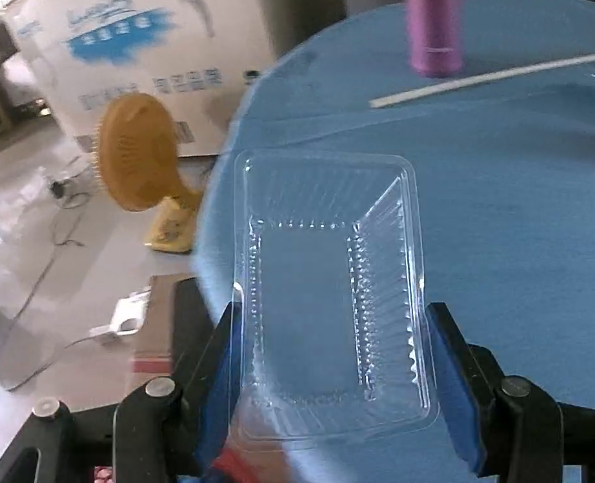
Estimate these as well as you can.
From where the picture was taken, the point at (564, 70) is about 37.3 cm away.
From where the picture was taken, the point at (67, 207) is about 151.5 cm away.
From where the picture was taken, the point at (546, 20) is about 47.4 cm away.
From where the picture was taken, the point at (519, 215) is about 26.6 cm away.
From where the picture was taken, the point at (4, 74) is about 215.5 cm away.
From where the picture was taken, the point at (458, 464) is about 17.7 cm away.
